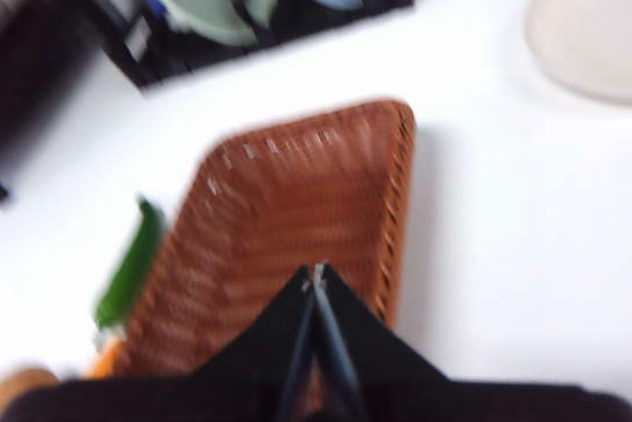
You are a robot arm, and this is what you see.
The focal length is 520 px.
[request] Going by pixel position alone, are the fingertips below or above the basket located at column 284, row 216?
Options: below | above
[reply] below
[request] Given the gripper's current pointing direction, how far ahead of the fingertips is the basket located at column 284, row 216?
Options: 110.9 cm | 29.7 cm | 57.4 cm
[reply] 29.7 cm
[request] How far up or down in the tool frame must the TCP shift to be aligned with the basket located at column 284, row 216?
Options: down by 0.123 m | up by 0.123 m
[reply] down by 0.123 m
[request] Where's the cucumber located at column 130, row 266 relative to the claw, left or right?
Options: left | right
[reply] left
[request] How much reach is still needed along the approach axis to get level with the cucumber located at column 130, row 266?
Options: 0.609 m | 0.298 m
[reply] 0.298 m
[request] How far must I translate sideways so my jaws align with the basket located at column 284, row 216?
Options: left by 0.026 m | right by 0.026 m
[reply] left by 0.026 m
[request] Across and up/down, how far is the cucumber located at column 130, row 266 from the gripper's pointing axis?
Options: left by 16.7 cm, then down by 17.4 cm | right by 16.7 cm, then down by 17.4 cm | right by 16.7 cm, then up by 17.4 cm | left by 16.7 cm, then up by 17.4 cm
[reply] left by 16.7 cm, then down by 17.4 cm
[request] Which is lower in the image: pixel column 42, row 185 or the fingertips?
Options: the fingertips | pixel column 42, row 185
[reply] the fingertips
